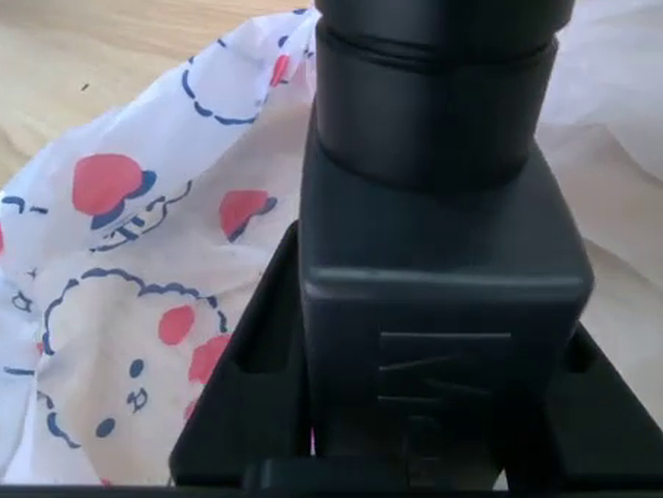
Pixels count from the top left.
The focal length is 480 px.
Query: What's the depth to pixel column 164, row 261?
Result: 20.4 centimeters
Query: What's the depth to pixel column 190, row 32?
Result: 34.2 centimeters
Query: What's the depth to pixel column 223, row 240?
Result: 21.3 centimeters
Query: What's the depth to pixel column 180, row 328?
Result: 19.7 centimeters
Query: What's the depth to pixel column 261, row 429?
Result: 7.1 centimeters
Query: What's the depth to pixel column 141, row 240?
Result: 20.0 centimeters
